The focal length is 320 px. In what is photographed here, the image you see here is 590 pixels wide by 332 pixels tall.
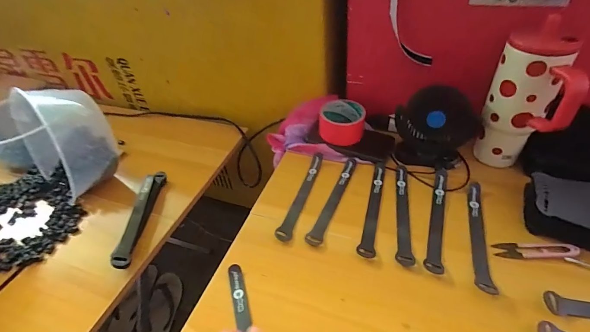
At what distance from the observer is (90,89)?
101.3 cm

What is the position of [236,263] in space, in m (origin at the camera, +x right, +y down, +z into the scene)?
(-0.084, 0.139, 0.460)

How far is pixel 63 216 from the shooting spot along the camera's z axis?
24.49 inches

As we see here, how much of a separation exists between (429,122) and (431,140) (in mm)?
48

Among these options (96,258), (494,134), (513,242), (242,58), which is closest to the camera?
(513,242)

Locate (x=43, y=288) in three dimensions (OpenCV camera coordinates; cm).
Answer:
(-45.2, 22.1, 57.6)

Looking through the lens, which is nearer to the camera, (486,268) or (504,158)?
(486,268)

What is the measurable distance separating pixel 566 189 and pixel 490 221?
10.7 cm

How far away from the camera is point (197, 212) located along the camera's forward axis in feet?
3.81

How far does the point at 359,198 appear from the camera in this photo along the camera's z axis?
0.53m

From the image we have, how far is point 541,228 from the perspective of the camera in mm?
435

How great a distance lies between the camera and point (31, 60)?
1020 mm

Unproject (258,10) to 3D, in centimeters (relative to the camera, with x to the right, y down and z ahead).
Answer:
(-10.8, -45.4, 93.5)

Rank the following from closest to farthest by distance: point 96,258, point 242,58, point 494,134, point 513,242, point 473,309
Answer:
point 473,309 → point 513,242 → point 494,134 → point 96,258 → point 242,58

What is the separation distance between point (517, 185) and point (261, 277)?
0.43 m

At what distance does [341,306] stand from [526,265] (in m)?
0.25

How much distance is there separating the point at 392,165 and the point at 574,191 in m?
0.25

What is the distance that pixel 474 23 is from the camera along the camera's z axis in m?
0.50

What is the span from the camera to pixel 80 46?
1.18m

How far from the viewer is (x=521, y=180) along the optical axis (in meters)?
0.53

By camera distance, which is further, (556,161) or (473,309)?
(556,161)

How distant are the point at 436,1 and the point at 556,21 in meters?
0.17

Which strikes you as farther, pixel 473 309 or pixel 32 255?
pixel 32 255
